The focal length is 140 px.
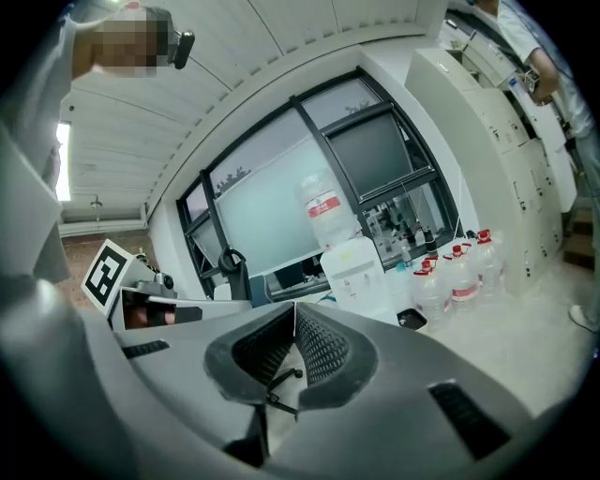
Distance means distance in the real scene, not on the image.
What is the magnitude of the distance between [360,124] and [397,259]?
1448 millimetres

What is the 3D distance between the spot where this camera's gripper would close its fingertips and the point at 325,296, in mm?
1274

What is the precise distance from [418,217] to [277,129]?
1.996 metres

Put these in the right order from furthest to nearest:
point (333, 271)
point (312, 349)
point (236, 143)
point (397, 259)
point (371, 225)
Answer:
1. point (236, 143)
2. point (371, 225)
3. point (397, 259)
4. point (333, 271)
5. point (312, 349)

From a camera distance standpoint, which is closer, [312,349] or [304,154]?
[312,349]

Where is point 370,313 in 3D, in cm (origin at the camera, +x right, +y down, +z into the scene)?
(42.7, 45.4, 71.0)

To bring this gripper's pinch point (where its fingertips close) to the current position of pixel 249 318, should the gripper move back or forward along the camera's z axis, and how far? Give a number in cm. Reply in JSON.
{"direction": "back", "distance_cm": 2.7}

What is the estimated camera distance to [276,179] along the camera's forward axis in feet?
5.215

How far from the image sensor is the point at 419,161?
3.600ft

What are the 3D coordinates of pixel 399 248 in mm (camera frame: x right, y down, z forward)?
(1168, 152, 1409)

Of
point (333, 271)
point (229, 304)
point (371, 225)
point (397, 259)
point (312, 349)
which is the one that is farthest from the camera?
point (371, 225)

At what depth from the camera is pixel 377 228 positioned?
1.438 metres

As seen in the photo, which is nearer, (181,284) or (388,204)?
(388,204)

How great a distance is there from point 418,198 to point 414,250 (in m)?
0.636

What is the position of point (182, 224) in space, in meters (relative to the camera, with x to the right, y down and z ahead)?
(-2.106, -0.202, 2.183)

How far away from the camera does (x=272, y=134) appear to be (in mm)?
1558

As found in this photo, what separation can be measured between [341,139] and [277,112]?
93.7 cm

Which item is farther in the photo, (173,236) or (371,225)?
(173,236)

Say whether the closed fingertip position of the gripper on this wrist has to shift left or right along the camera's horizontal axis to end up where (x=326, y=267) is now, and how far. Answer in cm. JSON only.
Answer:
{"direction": "right", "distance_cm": 16.7}

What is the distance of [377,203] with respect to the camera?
47.66 inches

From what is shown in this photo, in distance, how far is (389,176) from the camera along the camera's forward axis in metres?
1.222

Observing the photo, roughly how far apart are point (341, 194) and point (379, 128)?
1.126m

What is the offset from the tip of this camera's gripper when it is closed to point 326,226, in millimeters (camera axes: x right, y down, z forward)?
(171, -104, 674)

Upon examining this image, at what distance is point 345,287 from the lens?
29.59 inches

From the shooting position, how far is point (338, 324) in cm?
7.2

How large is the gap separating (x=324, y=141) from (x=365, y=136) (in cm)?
43.3

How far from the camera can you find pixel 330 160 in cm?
129.7
